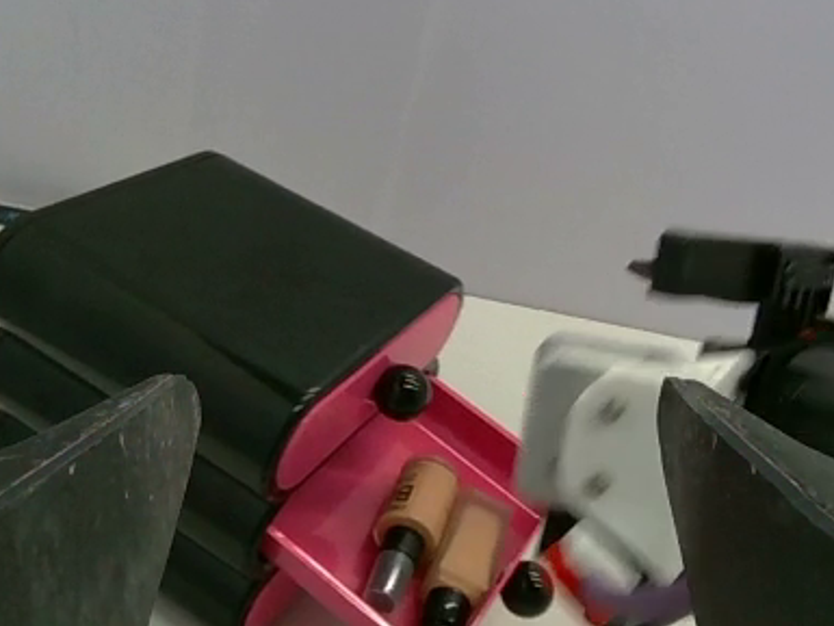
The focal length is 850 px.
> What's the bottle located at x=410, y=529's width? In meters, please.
0.04 meters
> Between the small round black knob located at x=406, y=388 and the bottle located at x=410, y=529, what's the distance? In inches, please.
3 inches
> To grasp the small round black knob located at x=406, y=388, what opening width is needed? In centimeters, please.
3 centimeters
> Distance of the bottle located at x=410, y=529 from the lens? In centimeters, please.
45 centimeters
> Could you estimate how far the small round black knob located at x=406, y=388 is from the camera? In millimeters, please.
446 millimeters
